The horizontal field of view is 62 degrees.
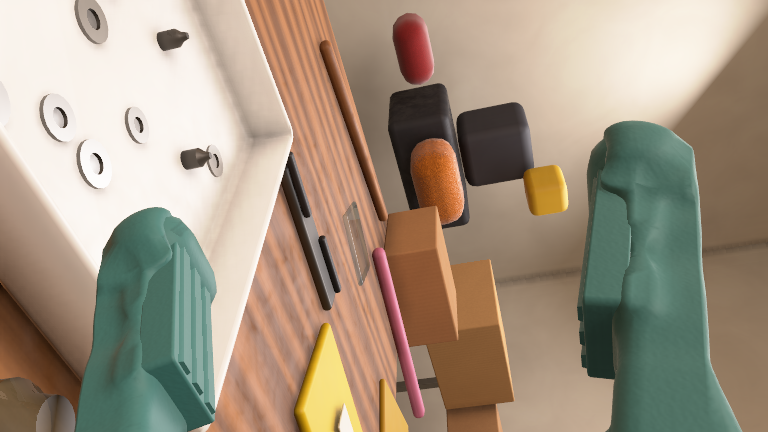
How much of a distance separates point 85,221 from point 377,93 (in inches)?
92.91

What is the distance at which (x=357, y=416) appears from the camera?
919mm

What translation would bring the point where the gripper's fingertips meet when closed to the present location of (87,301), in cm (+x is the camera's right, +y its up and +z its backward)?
(-15.5, -4.5, -21.2)

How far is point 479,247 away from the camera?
3188 mm

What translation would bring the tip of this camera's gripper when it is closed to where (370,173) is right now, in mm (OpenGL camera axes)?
(-28, 86, -1197)

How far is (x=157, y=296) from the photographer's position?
0.105 meters

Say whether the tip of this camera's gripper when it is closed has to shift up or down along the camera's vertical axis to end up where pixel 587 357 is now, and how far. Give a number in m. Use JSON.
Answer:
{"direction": "down", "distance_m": 0.021}

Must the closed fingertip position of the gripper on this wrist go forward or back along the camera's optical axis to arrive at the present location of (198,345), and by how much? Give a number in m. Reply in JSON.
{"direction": "back", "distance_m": 0.018}

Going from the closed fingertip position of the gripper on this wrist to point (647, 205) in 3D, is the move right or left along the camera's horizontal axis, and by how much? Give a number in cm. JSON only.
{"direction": "right", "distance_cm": 3.8}

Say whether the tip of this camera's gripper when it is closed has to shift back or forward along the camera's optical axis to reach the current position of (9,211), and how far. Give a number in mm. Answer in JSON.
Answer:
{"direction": "forward", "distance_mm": 178}

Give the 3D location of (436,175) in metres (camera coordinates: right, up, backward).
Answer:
(0.174, 0.134, -2.141)

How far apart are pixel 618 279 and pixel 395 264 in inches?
51.69

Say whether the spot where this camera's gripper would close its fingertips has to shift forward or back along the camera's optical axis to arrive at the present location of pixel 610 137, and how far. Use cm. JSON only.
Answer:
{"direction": "back", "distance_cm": 1.9}

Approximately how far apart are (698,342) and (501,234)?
3.105 meters

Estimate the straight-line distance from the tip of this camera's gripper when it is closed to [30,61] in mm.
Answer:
340

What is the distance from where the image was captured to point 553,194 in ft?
7.426

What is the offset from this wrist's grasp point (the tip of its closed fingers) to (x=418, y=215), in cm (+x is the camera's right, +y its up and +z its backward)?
(8.0, 0.0, -138.3)

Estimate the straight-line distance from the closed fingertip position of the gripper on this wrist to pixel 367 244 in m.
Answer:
1.137

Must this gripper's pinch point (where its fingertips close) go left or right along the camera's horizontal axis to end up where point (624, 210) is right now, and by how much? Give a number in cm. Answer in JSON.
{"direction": "right", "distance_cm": 3.5}

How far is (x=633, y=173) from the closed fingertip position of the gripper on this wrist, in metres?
0.045
